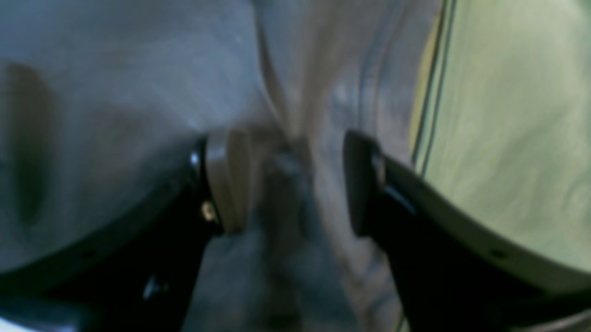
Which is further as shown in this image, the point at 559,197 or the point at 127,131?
the point at 559,197

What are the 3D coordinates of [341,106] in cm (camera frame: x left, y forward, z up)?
(-2.5, 14.2, 3.4)

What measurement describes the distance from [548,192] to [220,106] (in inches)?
7.83

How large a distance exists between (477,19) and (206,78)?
159 mm

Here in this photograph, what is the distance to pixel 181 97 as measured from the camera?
129mm

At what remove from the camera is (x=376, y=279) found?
0.142 meters

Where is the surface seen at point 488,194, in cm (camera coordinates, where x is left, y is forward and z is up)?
(-11.4, 14.9, -1.7)

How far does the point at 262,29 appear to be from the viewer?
13.2cm

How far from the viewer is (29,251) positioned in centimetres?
11.2

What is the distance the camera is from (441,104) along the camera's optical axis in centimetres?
14.6

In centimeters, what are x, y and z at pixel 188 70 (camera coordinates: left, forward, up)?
(5.5, 13.0, 5.0)

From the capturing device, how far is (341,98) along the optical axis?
5.57 inches

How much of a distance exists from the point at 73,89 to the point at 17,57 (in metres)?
0.030

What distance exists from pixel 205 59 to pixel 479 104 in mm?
156

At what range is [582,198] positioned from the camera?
15.3 centimetres

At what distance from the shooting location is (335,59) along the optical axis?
0.139 meters

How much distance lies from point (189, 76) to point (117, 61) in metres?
0.037

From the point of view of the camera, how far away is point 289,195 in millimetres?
138
